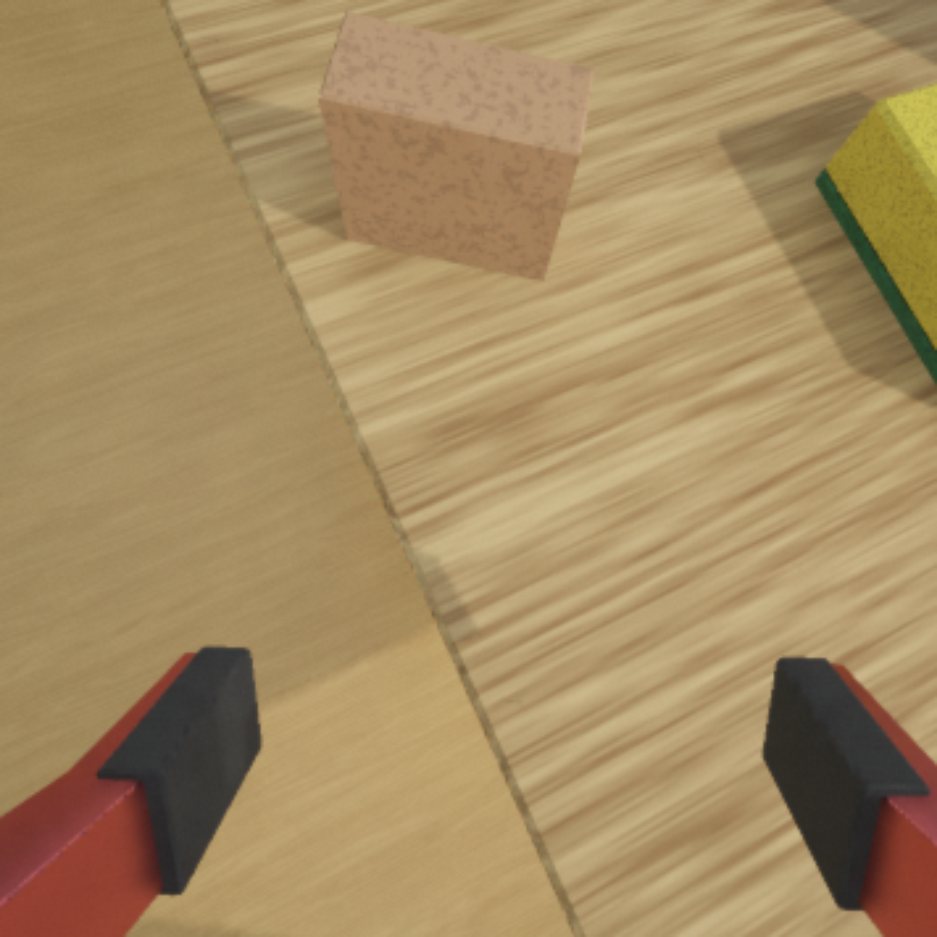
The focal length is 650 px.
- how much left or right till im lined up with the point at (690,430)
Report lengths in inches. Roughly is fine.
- Right: 2 inches.
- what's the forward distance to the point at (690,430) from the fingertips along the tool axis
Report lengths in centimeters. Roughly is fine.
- 9 centimeters.
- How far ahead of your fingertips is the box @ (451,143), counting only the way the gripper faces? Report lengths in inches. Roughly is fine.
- 3 inches.
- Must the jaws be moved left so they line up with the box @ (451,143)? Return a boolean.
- True
